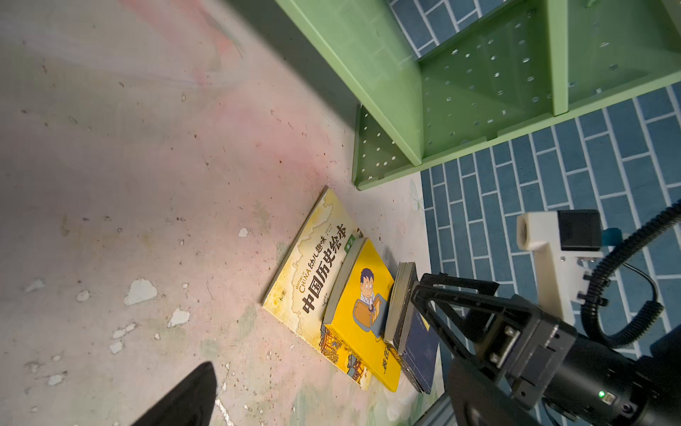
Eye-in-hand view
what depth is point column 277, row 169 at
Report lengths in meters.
0.311 m.
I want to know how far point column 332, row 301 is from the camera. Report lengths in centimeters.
33.1 cm.
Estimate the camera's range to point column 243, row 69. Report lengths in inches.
11.6 in.
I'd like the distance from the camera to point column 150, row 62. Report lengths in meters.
0.221 m.
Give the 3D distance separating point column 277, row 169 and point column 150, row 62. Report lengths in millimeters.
150 mm.
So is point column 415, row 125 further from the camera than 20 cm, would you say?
Yes.
